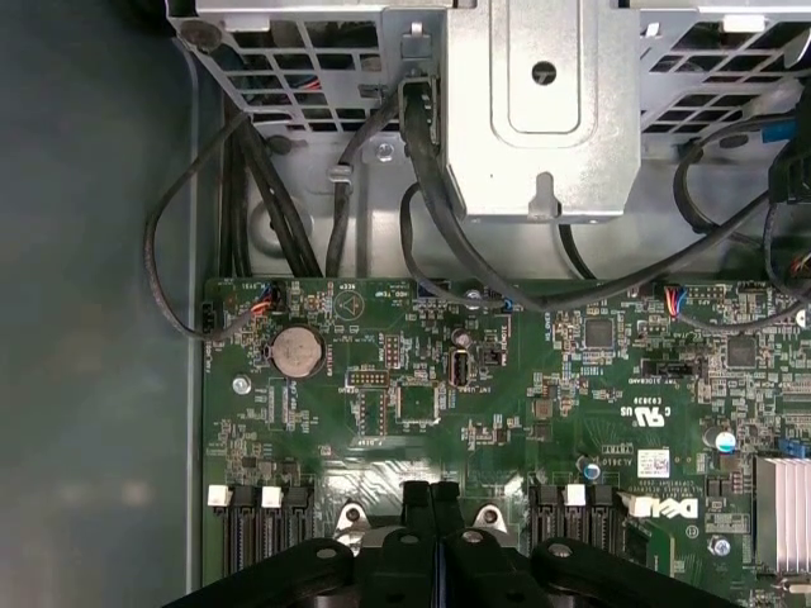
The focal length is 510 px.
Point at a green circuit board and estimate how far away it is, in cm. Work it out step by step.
Location: (610, 385)
Endpoints: (201, 430), (775, 447)
Size in pixels = sqrt((775 - 201)^2 + (447 - 430)^2) = 574 px
Physical size: about 23.4 cm
Distance from the camera = focal length * physical size / size in pixels = 510 * 23.4 / 574 = 20.8 cm
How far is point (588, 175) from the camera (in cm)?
12.4
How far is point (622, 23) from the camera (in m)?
0.125
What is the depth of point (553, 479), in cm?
20.4
